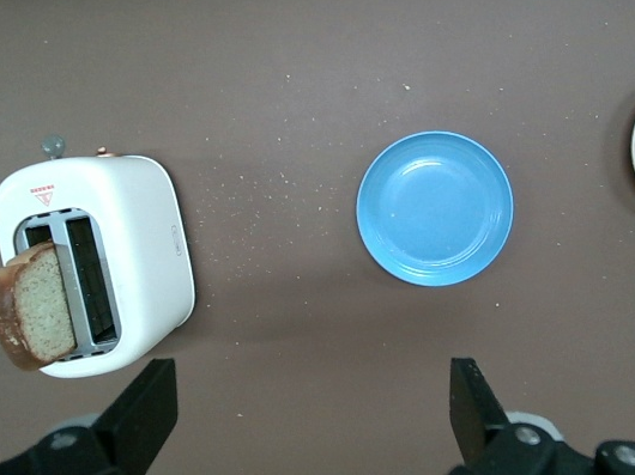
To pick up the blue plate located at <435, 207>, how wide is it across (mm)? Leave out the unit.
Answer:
198
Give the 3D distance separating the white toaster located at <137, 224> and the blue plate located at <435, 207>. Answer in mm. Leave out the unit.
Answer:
356
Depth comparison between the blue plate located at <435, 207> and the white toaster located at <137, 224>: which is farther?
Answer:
blue plate
